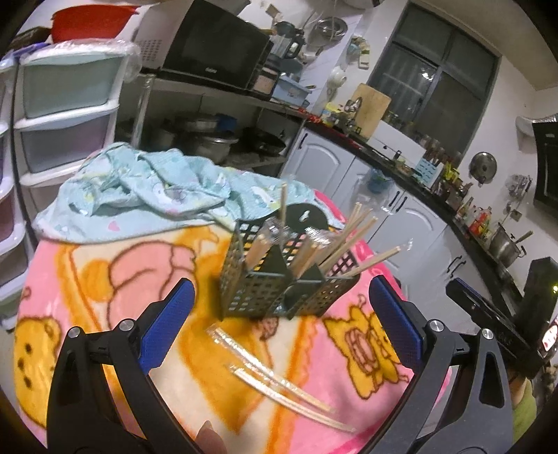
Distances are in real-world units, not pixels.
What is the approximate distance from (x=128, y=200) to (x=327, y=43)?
1800mm

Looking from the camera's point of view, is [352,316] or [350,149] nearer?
[352,316]

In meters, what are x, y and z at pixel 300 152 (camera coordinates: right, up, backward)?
(0.162, 0.510, -1.500)

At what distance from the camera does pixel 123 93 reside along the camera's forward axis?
0.604m

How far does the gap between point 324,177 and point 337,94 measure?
0.930m

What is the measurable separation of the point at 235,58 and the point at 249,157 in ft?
2.166

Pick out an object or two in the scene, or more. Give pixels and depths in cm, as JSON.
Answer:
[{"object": "crumpled pale blue printed cloth", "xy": [146, 189], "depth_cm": 35.1}, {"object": "bench", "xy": [105, 279], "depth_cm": 21.8}]

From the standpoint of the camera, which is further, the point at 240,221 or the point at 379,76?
the point at 379,76

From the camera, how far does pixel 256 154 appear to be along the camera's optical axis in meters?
1.310

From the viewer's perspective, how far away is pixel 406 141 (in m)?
1.564

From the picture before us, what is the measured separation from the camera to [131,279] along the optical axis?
0.799ft

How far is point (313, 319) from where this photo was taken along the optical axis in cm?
33.0

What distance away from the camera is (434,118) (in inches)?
56.81

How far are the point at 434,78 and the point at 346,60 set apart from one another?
0.907 m

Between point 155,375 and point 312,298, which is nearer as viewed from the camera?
point 155,375

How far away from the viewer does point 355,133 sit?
1725 mm

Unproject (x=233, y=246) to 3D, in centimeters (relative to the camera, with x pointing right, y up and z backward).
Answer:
(-5.5, -2.9, -25.8)

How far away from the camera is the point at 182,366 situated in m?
0.191
